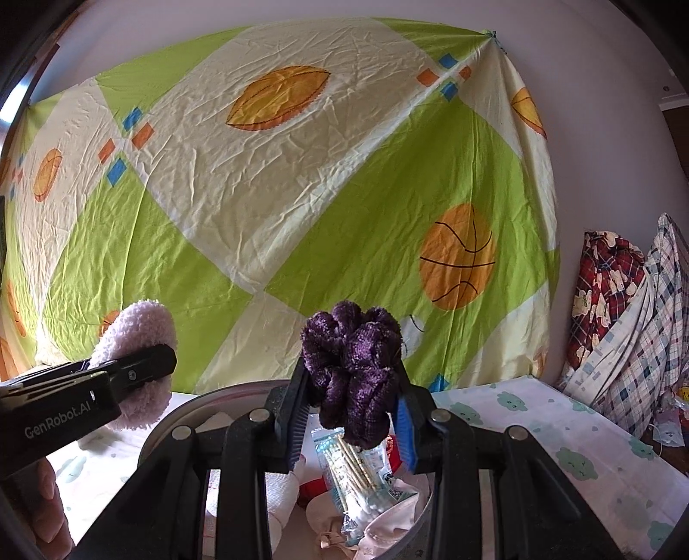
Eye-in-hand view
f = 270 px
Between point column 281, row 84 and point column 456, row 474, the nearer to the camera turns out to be point column 456, row 474.
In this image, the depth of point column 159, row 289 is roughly 12in.
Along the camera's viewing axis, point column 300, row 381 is 4in out.
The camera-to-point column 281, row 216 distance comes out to 13in.
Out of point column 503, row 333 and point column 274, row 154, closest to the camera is point column 274, row 154.
